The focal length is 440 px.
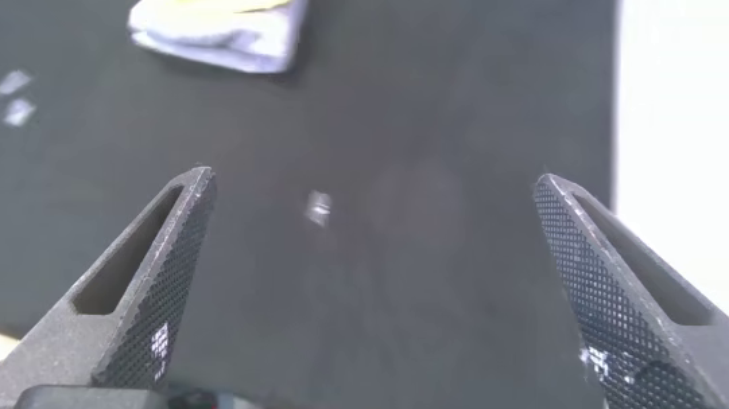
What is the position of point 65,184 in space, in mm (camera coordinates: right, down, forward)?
(-280, -18, 391)

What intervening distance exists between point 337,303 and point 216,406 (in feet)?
0.425

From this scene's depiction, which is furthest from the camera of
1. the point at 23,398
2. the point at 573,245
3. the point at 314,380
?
the point at 314,380

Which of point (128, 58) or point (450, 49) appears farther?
point (450, 49)

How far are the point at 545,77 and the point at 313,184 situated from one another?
0.288 metres

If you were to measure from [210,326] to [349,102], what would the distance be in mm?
255

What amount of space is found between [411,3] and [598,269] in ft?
1.572

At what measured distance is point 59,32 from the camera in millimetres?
445

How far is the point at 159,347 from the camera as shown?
92 millimetres

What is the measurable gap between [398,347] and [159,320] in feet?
1.028

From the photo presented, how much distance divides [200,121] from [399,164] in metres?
0.203

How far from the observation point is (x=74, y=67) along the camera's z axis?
17.01 inches

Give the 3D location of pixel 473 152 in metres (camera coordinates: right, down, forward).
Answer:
(0.110, -0.053, 0.452)

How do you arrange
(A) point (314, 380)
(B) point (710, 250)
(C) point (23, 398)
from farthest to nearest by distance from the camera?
(B) point (710, 250)
(A) point (314, 380)
(C) point (23, 398)

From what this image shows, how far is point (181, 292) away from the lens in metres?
0.105

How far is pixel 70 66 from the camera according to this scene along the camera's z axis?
1.418 feet

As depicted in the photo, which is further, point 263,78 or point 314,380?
point 263,78

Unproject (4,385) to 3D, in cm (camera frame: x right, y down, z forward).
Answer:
(-5.7, 2.9, 6.6)

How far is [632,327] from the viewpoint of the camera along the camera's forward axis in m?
0.090

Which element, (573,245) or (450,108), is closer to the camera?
(573,245)

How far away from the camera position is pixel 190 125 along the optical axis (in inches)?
16.71

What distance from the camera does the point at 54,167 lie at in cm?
39.5

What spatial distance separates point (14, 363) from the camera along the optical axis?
0.069 m
